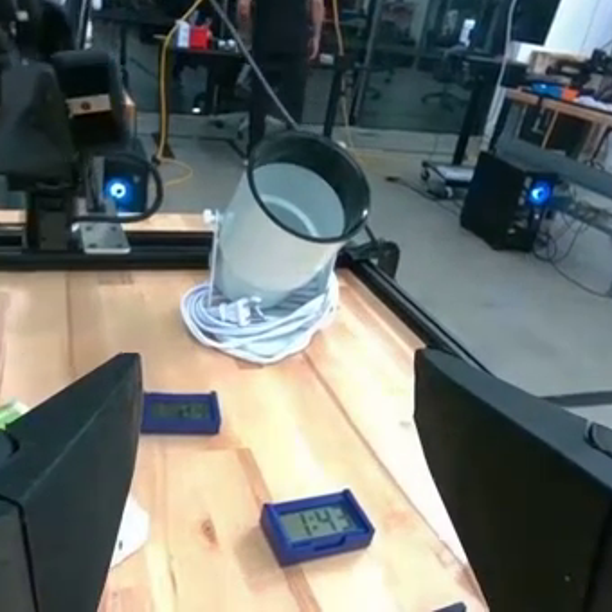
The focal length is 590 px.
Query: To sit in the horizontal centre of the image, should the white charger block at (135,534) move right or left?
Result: Right
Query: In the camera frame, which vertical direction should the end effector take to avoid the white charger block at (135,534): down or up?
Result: Up
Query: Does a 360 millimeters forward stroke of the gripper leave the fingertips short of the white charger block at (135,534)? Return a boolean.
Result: False
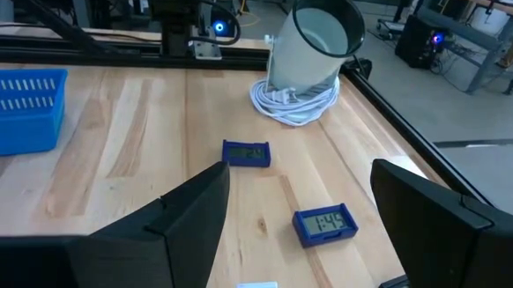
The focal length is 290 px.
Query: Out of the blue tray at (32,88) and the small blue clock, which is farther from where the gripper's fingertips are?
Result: The blue tray
